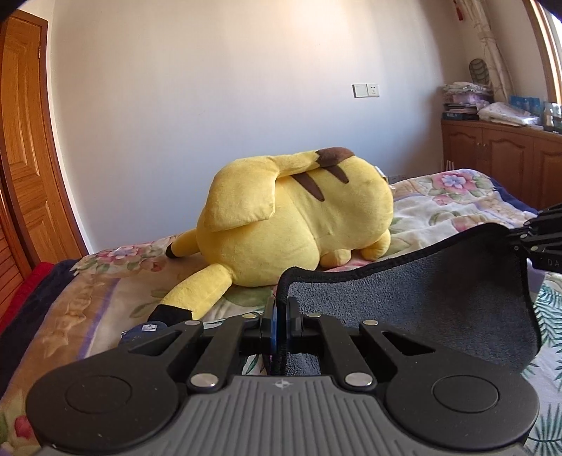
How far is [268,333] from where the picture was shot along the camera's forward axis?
98mm

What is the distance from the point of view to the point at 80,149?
3.777ft

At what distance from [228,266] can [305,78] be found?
1.285 m

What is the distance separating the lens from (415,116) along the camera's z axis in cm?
141.0

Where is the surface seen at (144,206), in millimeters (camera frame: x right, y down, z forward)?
(-826, -221, 1387)

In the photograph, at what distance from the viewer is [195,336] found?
0.085m

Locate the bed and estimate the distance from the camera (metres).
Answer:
[453,210], 0.612 metres

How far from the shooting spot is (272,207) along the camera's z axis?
1.365 ft

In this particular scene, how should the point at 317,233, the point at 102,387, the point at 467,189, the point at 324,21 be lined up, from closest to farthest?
the point at 102,387
the point at 317,233
the point at 467,189
the point at 324,21

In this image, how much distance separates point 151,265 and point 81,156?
3.997 feet

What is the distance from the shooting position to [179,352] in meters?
0.072

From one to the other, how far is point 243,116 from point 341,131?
56.9 cm

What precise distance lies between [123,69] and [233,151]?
86.3 cm

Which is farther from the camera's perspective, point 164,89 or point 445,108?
point 445,108

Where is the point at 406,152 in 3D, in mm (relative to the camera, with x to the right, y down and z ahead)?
(805, -595, 1502)

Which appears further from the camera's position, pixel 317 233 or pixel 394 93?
pixel 394 93

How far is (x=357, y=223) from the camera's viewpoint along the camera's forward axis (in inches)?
18.33

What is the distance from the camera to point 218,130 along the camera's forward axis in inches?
51.12

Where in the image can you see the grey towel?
(422, 309)
